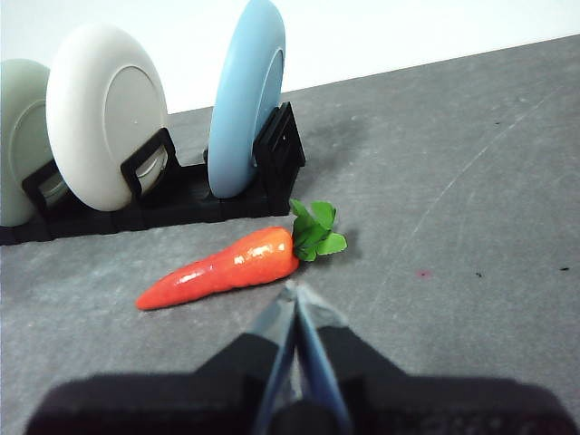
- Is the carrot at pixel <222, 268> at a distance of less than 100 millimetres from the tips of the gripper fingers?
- no
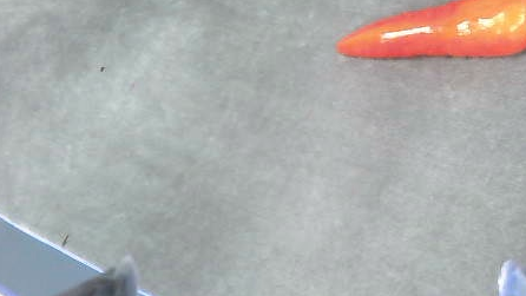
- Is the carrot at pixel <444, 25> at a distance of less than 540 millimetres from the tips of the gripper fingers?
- yes
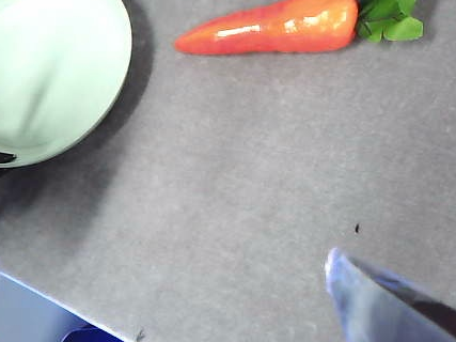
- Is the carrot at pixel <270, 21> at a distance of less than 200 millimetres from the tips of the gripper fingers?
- no
